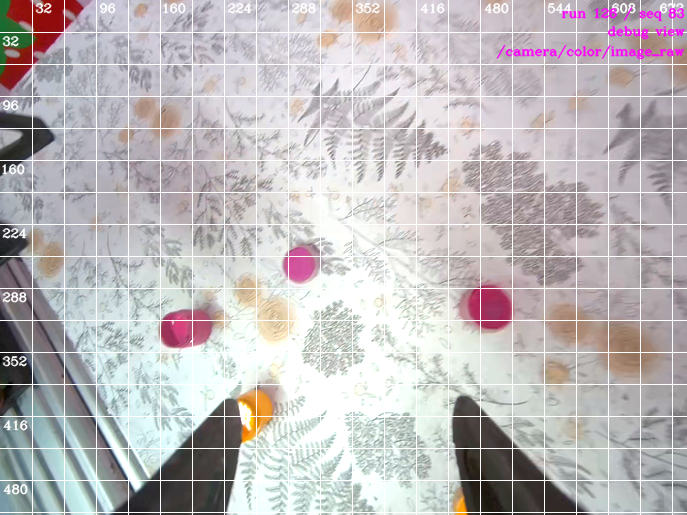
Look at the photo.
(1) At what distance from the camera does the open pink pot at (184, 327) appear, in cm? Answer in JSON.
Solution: {"estimate_cm": 25.9}
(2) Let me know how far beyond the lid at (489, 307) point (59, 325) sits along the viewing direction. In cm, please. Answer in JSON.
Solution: {"estimate_cm": 10.0}
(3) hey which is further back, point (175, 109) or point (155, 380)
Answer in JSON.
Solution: {"estimate": "point (175, 109)"}
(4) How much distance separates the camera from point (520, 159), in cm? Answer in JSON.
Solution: {"estimate_cm": 26.0}
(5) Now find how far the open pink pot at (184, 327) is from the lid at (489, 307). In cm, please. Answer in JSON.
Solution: {"estimate_cm": 25.7}
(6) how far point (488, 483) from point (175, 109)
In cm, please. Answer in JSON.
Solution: {"estimate_cm": 42.0}
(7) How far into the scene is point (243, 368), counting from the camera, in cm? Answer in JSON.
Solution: {"estimate_cm": 27.4}
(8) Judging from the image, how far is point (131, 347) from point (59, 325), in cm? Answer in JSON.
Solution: {"estimate_cm": 9.9}
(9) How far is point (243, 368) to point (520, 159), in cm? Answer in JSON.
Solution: {"estimate_cm": 31.2}
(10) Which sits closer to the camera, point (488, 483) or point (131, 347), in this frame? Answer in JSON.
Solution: {"estimate": "point (488, 483)"}
